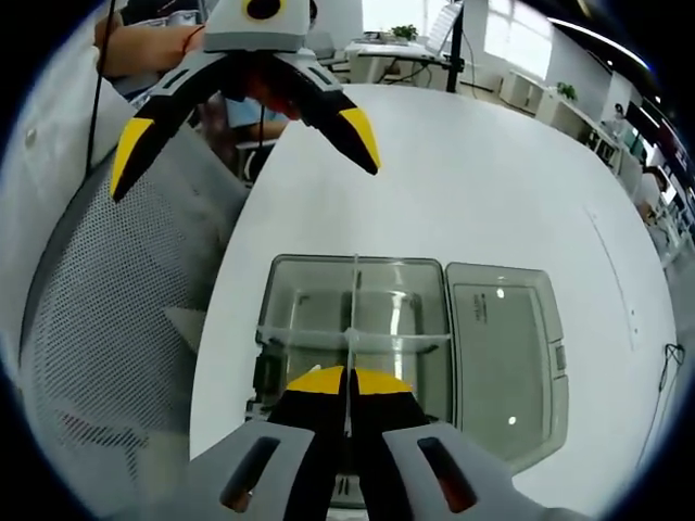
Along the viewing direction, how far away is pixel (210, 333), in metres? -> 0.171 m
Tell me if pixel (475, 201) is farther away than pixel (528, 243). -> yes
Where along the depth axis is pixel (244, 248), counting from the camera, in metres? -> 0.216 m
Camera distance of pixel (251, 378), in metres? -> 0.152 m
Of the two, pixel (449, 140) and pixel (320, 356), which is closest to the camera? -> pixel (320, 356)
Straight-line distance, pixel (528, 243) to pixel (244, 248), in metres? -> 0.314 m
